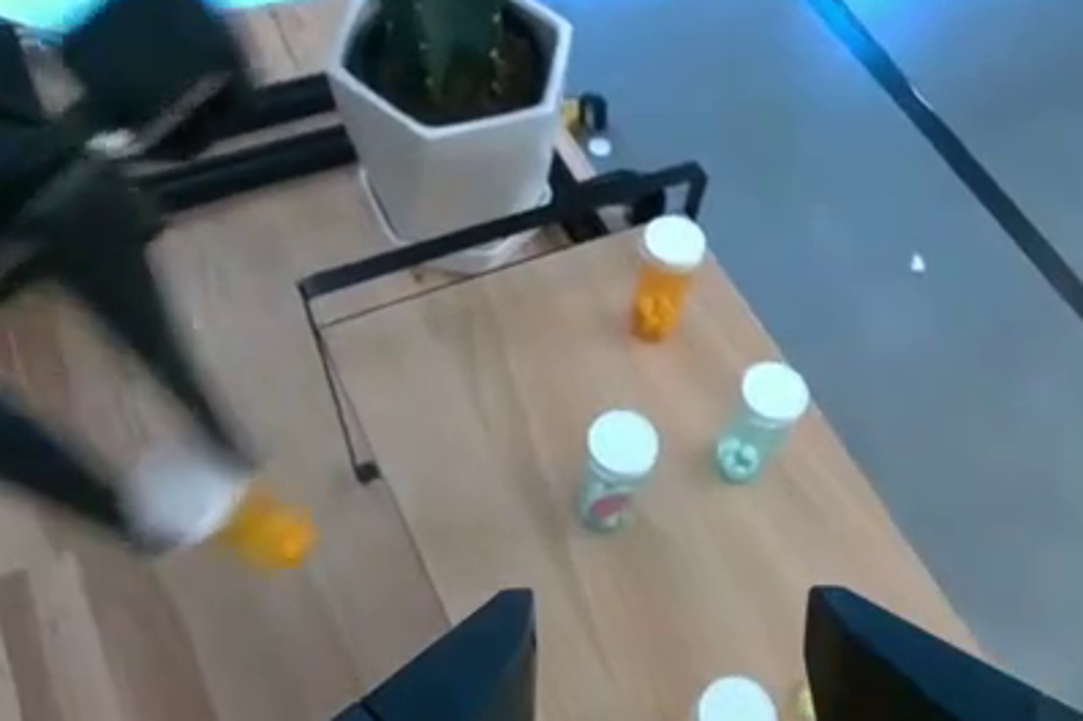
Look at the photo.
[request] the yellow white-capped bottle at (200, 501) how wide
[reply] I'd estimate 0.023 m.
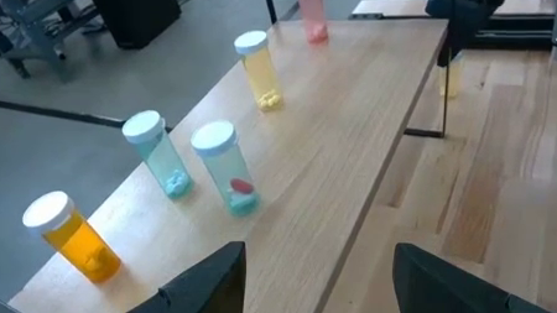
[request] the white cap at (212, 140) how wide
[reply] I'd estimate 0.026 m.
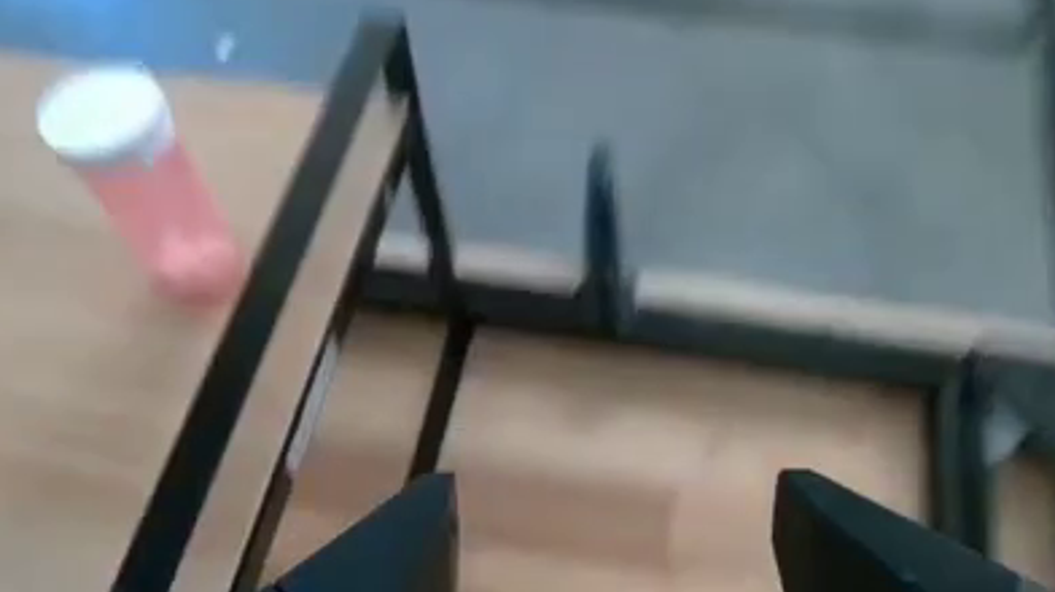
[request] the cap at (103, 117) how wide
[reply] I'd estimate 0.029 m.
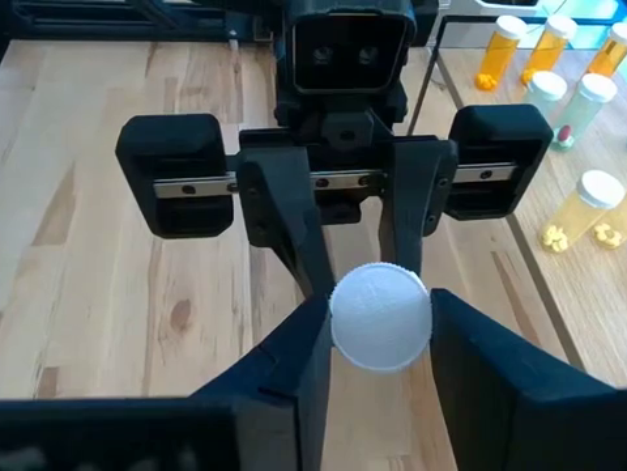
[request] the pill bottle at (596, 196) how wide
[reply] I'd estimate 0.024 m.
